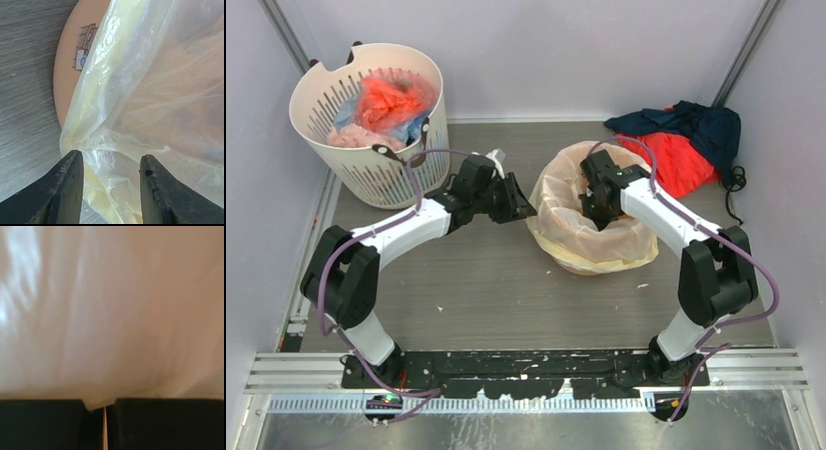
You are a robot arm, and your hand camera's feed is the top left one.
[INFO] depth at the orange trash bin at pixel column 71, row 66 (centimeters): 22.3
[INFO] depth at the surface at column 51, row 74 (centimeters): 26.0
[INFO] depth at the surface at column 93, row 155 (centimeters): 17.5
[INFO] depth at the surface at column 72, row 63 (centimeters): 22.1
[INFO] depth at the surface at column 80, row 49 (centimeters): 21.5
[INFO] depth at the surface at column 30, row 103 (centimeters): 25.1
